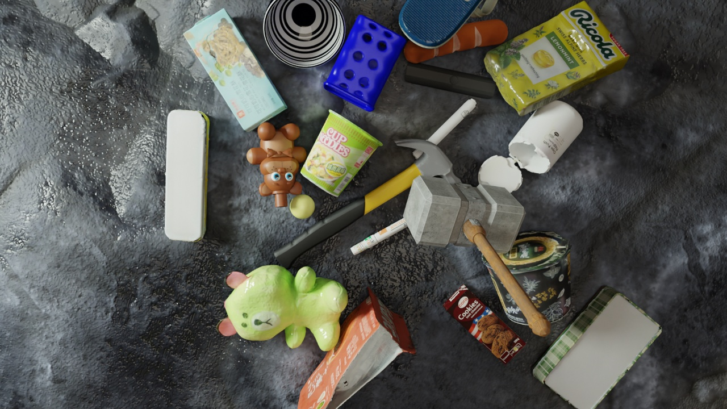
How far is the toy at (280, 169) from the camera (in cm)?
81.3
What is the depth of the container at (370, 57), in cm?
79.7
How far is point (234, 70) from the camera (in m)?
0.780
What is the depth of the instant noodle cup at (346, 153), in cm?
80.4
